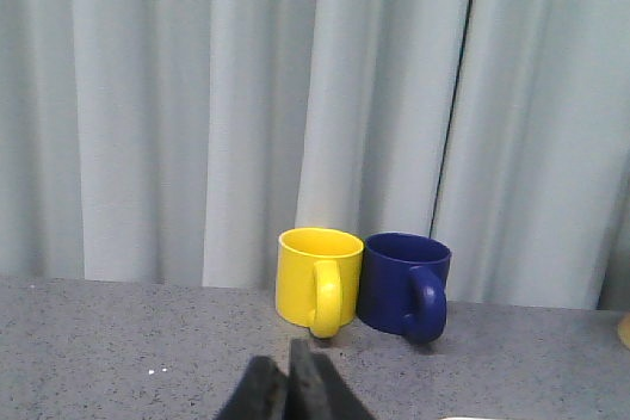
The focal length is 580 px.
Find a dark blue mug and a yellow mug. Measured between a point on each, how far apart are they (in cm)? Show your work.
Dark blue mug: pixel (406, 267), depth ≈ 57.0 cm
Yellow mug: pixel (317, 259), depth ≈ 57.2 cm
Gap across the image ≈ 8.6 cm
Depth gap = 57.2 − 57.0 = 0.2 cm
Total distance = √(gap across the image² + depth gap²) = √(8.6² + 0.2²) = 8.6 cm
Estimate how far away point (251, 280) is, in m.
0.689
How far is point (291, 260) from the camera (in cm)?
59.1
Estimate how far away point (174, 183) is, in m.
0.668
